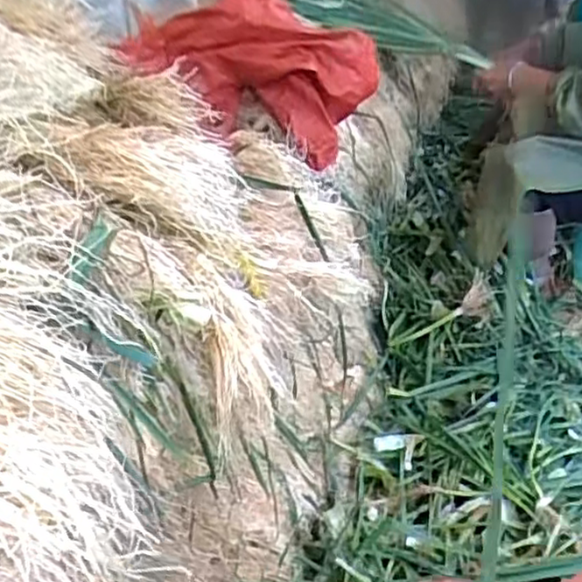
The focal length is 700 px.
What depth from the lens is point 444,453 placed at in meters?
1.237

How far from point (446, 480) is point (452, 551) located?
0.159 m

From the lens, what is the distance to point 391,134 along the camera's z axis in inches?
66.98

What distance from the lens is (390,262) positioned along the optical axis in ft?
5.499

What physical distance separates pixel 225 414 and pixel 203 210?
0.179 m

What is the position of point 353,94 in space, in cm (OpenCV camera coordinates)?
(7.9, -25.0, 90.0)

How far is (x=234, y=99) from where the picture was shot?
3.171 ft

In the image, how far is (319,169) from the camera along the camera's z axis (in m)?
0.914

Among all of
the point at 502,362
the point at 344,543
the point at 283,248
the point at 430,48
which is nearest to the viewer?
the point at 283,248

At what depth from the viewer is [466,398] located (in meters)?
1.408

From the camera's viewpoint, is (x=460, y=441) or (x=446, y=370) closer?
(x=460, y=441)

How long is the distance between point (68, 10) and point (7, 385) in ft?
2.056

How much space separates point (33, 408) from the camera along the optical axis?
37.3 centimetres

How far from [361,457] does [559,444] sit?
0.349 meters

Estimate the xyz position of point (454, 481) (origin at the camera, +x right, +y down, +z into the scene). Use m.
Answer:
(0.279, 0.325, 1.177)

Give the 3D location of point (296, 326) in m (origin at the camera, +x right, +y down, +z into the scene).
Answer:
(0.006, 0.041, 0.820)

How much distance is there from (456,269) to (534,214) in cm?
20.3

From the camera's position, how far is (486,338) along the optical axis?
4.856ft

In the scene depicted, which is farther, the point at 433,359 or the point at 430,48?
the point at 430,48

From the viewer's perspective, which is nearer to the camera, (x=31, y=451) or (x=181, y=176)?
(x=31, y=451)

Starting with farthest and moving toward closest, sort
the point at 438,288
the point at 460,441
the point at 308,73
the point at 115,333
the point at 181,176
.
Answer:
the point at 438,288, the point at 460,441, the point at 308,73, the point at 181,176, the point at 115,333

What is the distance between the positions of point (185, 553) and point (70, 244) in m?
0.408

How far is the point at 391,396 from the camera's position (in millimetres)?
1363
